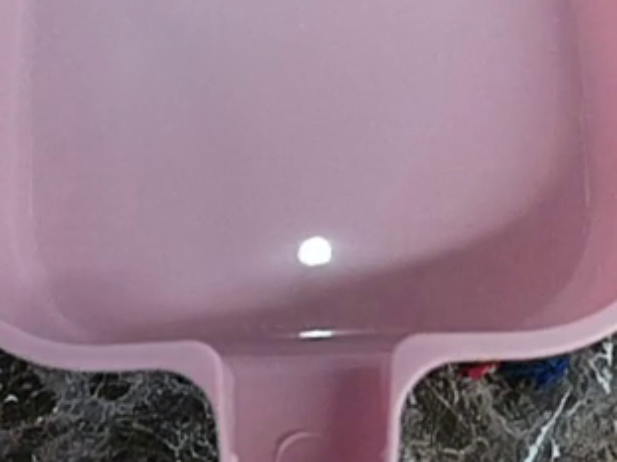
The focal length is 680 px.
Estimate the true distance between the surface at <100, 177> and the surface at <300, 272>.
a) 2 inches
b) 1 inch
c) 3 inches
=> a) 2 inches
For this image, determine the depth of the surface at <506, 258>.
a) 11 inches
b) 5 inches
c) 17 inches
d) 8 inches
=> b) 5 inches
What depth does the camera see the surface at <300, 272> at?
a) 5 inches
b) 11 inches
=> a) 5 inches
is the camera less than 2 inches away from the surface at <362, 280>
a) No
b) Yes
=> a) No
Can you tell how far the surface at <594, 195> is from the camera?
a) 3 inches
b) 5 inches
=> b) 5 inches
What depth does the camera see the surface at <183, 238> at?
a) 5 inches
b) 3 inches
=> a) 5 inches
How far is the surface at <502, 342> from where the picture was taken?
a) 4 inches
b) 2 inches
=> a) 4 inches
